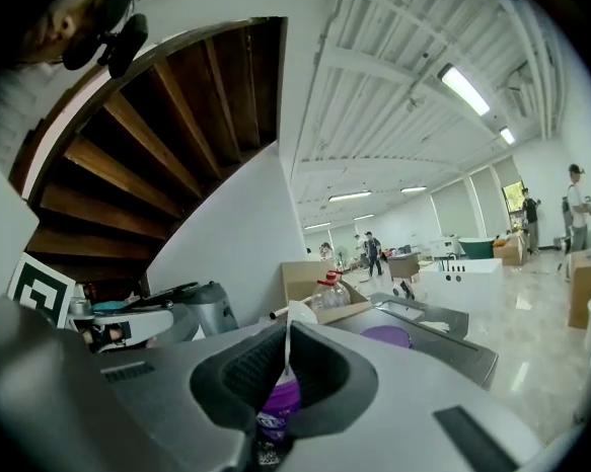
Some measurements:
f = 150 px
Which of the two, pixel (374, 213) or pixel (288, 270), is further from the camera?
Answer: Pixel (374, 213) is more distant.
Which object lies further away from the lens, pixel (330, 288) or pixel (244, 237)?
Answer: pixel (244, 237)
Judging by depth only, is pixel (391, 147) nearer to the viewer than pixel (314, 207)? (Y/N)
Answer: Y.
